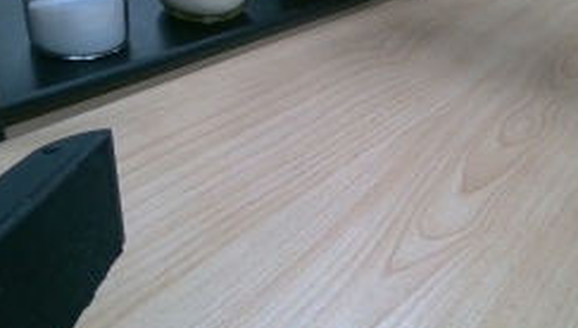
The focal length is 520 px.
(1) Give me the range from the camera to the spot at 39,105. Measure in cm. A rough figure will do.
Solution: ~27 cm
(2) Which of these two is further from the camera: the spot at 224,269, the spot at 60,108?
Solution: the spot at 60,108
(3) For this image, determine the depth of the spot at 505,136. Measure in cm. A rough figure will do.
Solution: ~30 cm
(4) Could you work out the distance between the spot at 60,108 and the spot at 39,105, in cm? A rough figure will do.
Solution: ~1 cm
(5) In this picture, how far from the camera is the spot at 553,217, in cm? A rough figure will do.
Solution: ~25 cm
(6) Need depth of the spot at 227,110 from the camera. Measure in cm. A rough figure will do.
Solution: ~29 cm
